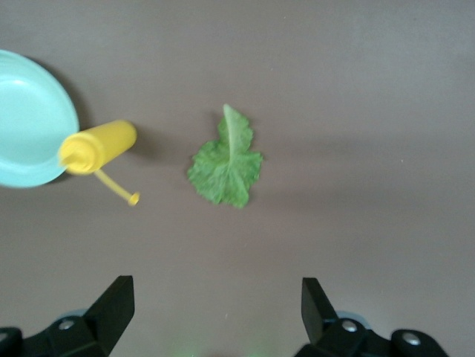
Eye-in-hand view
Which way, left or right, should the lettuce leaf be dragged across the image to reach the mint-green plate located at x=38, y=117?
(a) left
(b) right
a

which direction in depth does the yellow squeeze bottle travel to get to the lettuce leaf: farther from the camera or closer to it?
(a) farther
(b) closer
a

Direction in the image for moving the mint-green plate located at x=38, y=117 to the lettuce leaf? Pick up or down.
(a) down
(b) up
a

Getting the lettuce leaf to the yellow squeeze bottle means moving it which way on screen, right or left?
(a) right
(b) left
b

